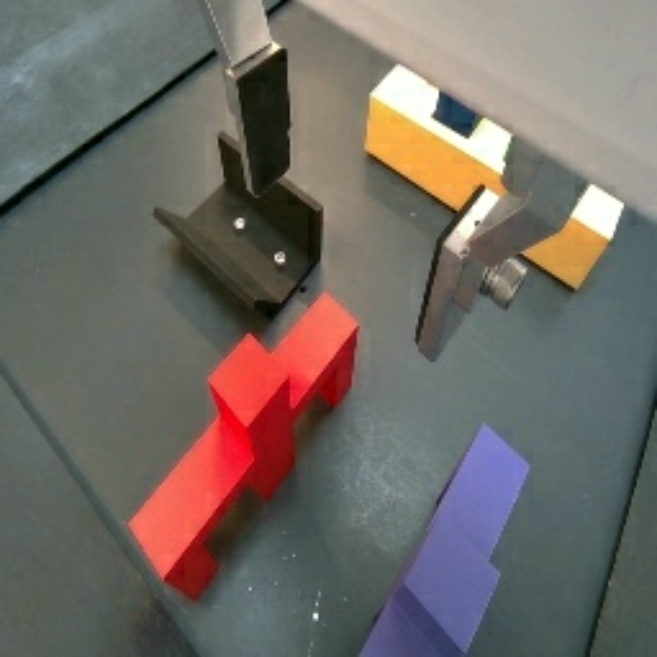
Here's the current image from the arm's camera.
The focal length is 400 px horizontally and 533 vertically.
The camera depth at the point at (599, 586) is 26.0cm.
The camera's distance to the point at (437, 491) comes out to 28.4cm.
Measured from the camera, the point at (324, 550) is 26.7cm away.
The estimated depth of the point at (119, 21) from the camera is 44.5cm.
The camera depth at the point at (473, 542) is 20.6cm.
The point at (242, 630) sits 24.7cm from the camera.
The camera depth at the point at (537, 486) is 28.7cm.
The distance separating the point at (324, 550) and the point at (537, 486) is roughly 15.7cm.
